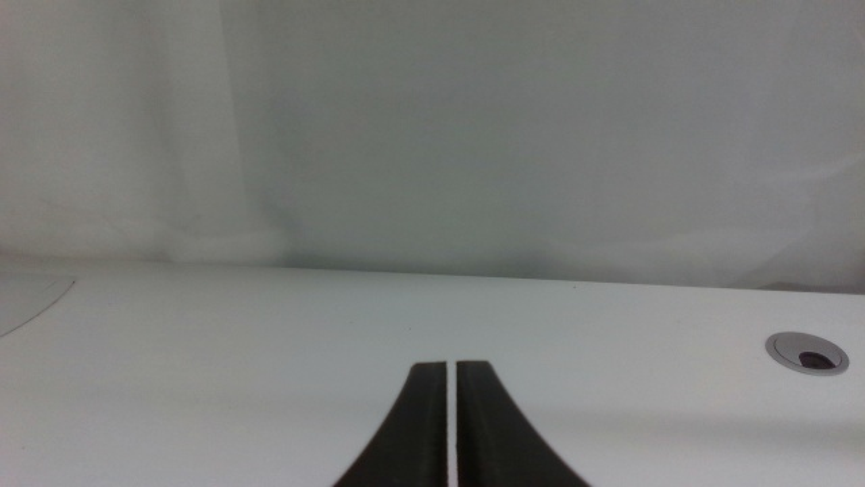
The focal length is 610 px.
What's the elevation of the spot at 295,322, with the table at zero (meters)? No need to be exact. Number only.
0.00
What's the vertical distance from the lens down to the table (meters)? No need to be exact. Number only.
0.27
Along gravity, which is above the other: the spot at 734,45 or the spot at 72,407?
spot at 734,45
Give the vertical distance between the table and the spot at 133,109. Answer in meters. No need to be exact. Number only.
0.15
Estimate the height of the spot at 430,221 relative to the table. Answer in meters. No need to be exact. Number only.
0.05
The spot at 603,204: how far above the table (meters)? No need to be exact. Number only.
0.07
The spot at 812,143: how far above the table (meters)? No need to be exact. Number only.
0.13
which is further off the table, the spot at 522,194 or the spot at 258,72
spot at 258,72
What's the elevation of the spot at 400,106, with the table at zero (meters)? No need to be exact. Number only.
0.16
